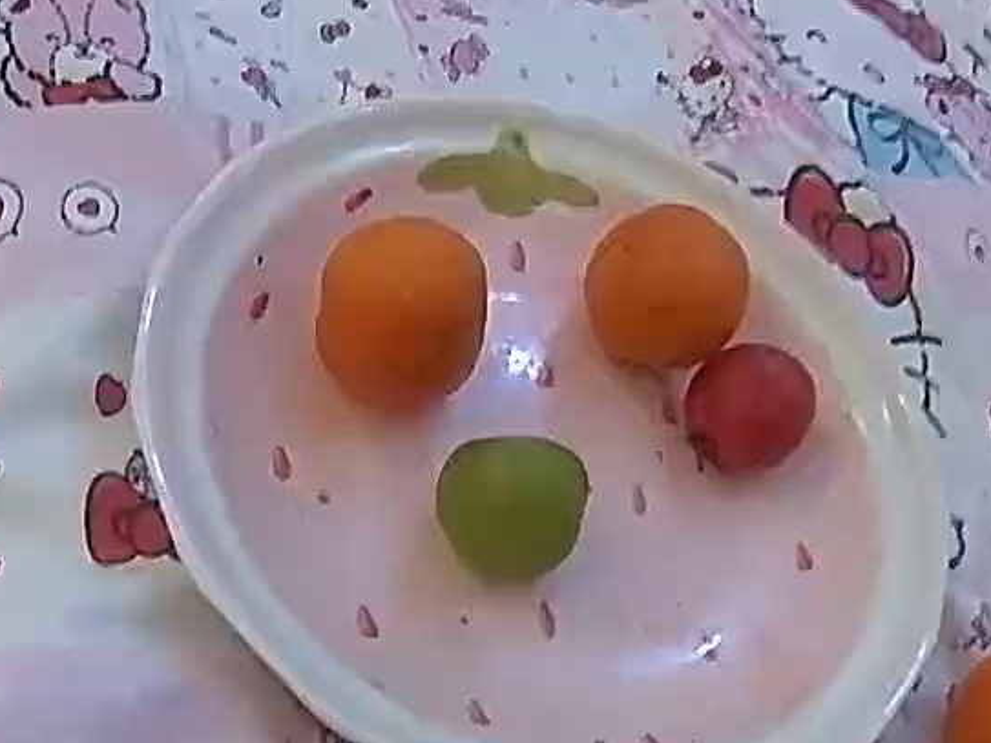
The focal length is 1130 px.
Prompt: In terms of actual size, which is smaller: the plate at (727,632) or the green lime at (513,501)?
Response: The green lime.

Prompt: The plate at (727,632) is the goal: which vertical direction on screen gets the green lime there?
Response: Down.

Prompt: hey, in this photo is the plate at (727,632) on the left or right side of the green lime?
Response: Right.

